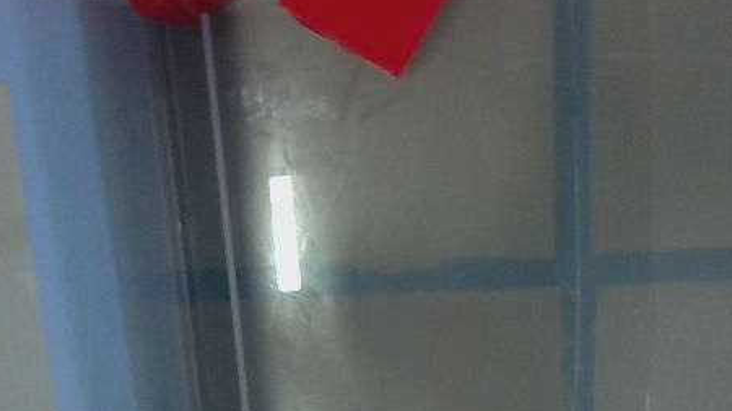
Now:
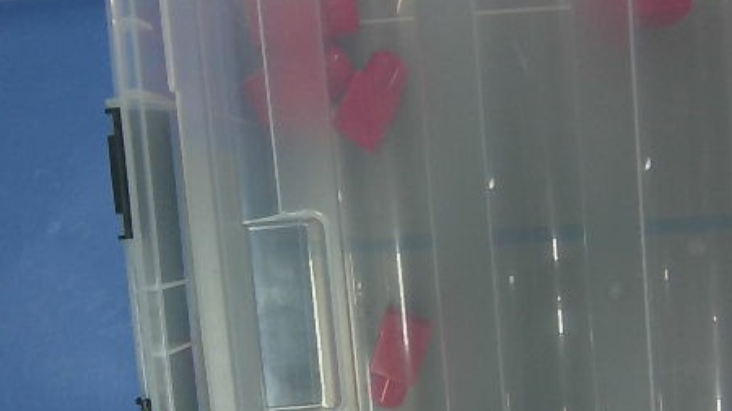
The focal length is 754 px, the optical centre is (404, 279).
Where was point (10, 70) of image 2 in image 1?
out of view
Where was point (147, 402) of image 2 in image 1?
out of view
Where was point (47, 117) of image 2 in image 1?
out of view
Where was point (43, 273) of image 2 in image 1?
out of view
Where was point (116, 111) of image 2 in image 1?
out of view
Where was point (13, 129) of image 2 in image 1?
out of view
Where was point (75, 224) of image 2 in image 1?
out of view
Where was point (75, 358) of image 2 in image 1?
out of view
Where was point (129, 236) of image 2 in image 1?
out of view
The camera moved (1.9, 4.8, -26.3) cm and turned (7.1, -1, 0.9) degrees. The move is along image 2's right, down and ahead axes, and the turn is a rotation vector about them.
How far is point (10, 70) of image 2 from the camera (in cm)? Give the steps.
Same point in image 1: out of view, so can't triangulate
Depth by eye ≈ 46.5 cm
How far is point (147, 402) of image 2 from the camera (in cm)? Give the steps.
Same point in image 1: out of view, so can't triangulate
Depth by eye ≈ 31.6 cm
